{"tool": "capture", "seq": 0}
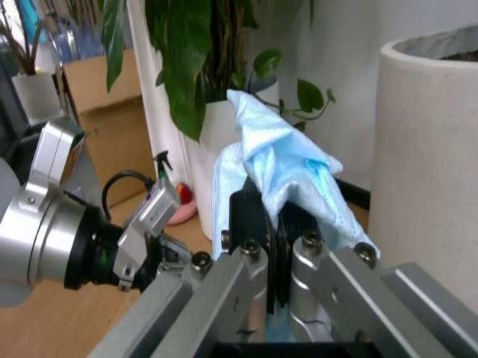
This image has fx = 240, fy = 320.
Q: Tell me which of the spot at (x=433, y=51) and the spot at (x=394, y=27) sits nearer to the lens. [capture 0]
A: The spot at (x=433, y=51).
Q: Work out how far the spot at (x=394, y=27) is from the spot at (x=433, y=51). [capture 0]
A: Approximately 13.1 in.
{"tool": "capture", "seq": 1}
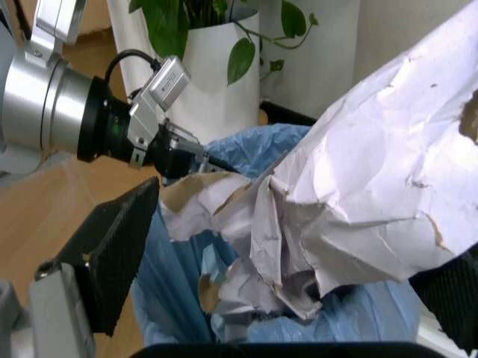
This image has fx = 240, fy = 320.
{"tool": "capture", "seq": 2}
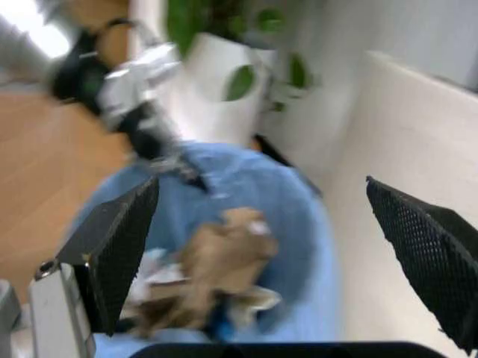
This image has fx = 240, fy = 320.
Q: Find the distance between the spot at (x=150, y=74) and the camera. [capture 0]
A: Approximately 39.5 in.
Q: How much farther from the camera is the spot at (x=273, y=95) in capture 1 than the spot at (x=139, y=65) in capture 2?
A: 36.3 in.
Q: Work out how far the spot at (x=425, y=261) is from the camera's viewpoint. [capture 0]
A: Approximately 11.5 in.
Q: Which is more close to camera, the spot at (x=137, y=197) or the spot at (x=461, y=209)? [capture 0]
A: The spot at (x=461, y=209).
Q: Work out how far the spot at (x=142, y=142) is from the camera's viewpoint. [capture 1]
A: Approximately 10.4 in.
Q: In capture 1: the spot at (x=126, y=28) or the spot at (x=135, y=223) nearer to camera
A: The spot at (x=135, y=223).
